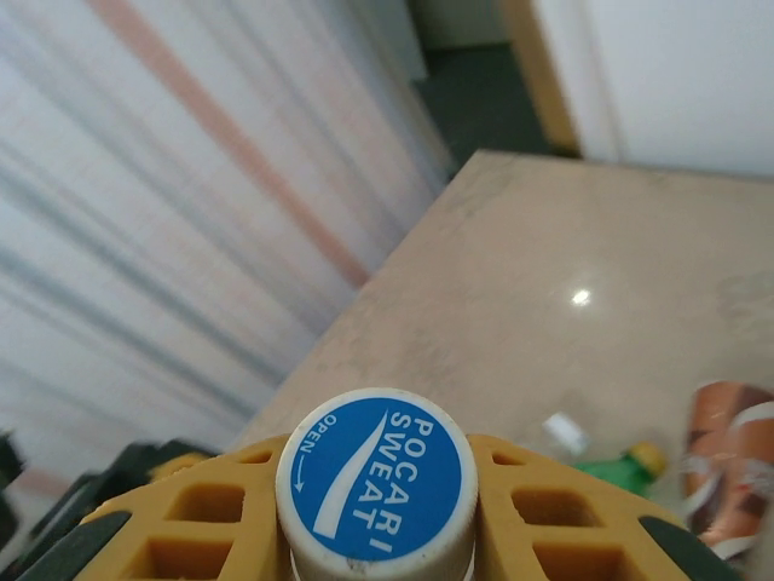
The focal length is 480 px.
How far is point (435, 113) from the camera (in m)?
2.69
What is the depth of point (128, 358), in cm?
66.5
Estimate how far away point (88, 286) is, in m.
0.61
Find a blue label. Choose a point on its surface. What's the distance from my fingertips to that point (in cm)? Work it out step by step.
Where the fingertips would meet: pixel (387, 459), depth ≈ 9.4 cm
Blue label: pixel (377, 472), depth ≈ 7.3 cm
Forward = object depth − fingertip depth = 7.3 − 9.4 = -2.1 cm
Right of the fingertips ≈ -0.2 cm
Down from the fingertips ≈ -0.6 cm
Distance = √(forward² + right² + down²) = √((-2.1)² + (-0.2)² + (-0.6)²) = 2.2 cm
